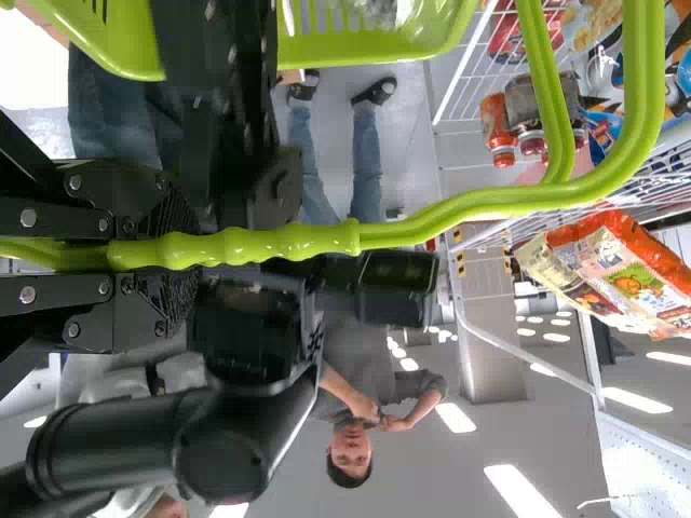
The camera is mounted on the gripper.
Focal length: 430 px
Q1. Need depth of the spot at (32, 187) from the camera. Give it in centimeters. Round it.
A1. 12 cm.

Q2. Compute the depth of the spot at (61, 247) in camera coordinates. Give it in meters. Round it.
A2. Approximately 0.13 m.

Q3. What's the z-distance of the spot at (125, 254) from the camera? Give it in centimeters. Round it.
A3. The camera is 14 cm from the spot at (125, 254).

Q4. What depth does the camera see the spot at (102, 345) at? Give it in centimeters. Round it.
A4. About 14 cm from the camera.

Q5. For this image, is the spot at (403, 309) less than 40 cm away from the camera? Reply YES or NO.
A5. YES

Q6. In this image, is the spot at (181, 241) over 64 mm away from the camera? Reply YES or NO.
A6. YES

